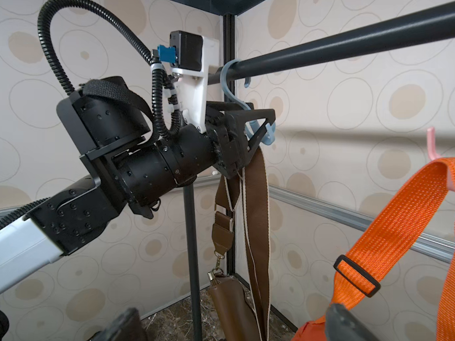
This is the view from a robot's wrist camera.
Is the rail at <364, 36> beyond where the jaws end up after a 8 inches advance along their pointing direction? Nope.
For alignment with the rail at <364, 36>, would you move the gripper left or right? right
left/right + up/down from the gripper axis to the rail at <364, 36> Right 3.7 inches and up 4.3 inches.
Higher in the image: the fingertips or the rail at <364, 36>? The rail at <364, 36>.
